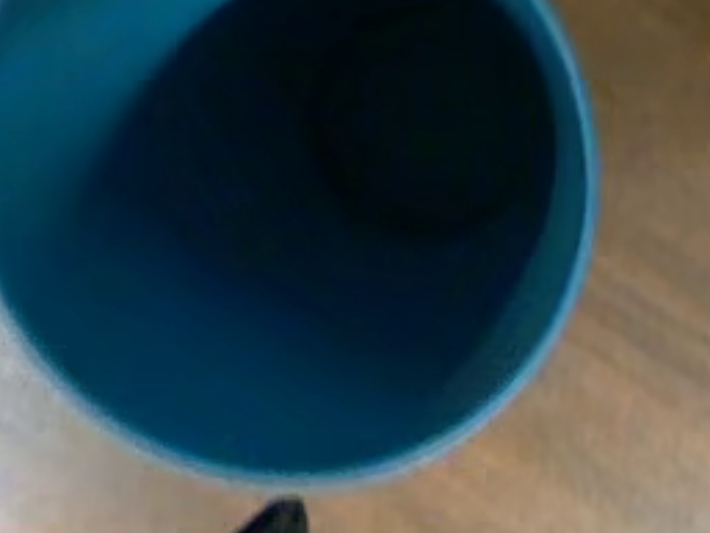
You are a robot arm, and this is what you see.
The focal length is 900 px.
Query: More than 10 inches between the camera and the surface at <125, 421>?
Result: No
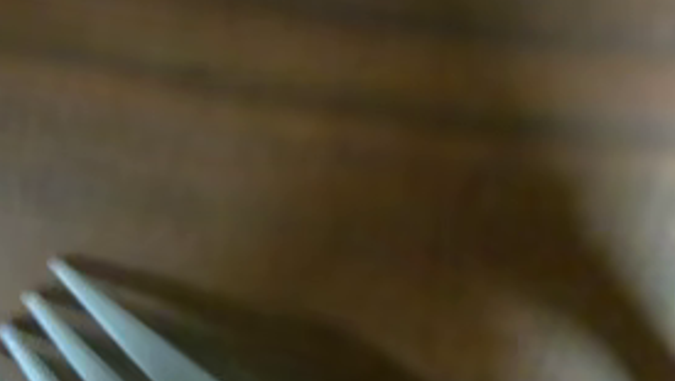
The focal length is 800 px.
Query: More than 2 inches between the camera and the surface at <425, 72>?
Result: Yes
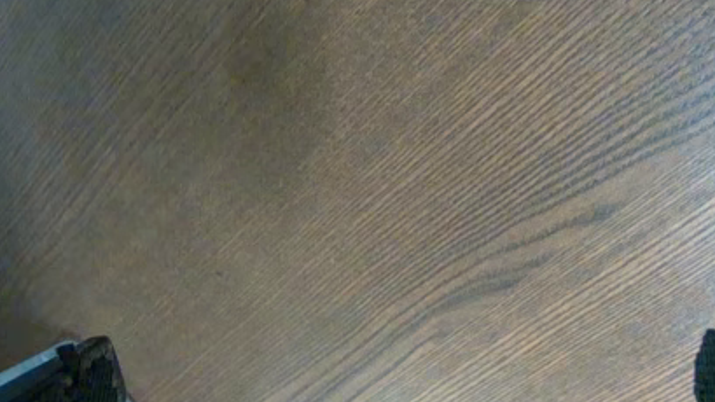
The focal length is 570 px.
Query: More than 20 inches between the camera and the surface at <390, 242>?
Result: No
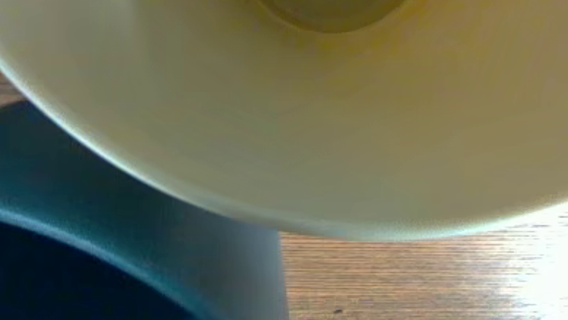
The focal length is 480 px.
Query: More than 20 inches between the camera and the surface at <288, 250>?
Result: No
